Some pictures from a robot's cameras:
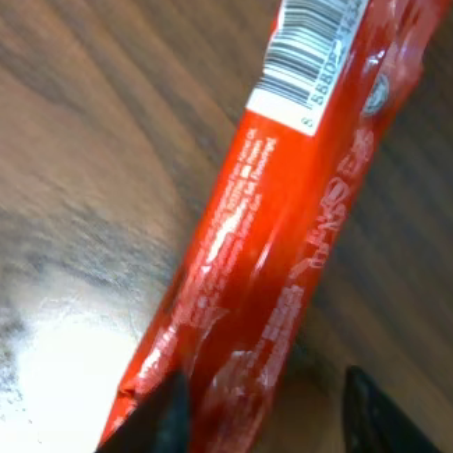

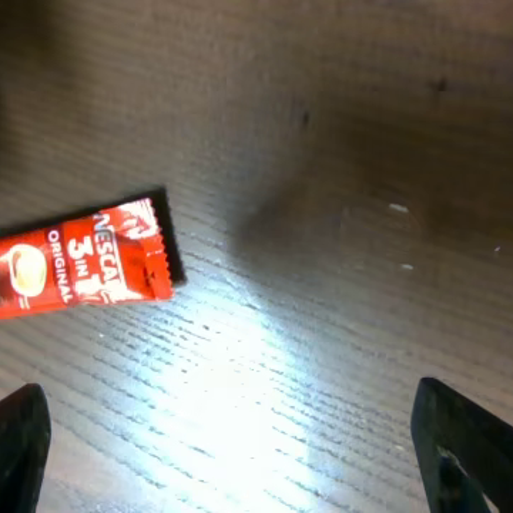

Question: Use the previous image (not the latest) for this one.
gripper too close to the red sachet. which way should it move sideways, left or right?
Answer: Left.

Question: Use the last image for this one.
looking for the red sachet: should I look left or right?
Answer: Left.

